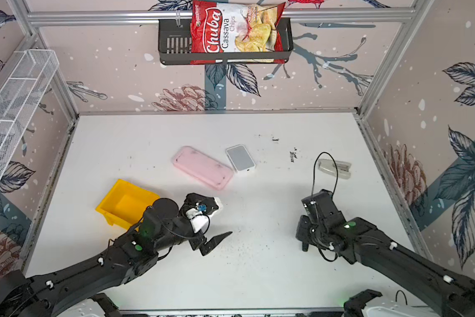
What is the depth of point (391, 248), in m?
0.55
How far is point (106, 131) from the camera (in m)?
1.20
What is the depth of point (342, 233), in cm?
61.8
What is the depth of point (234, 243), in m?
0.90
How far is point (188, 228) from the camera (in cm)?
69.4
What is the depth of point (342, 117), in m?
1.22
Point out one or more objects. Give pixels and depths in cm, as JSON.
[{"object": "small grey white box", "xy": [241, 160], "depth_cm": 106.2}]
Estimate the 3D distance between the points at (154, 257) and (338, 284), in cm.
54.4
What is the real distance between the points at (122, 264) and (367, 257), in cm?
46.0
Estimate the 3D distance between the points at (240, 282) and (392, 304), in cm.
36.3
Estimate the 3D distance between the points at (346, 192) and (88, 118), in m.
1.01
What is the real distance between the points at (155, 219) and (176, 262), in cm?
31.9
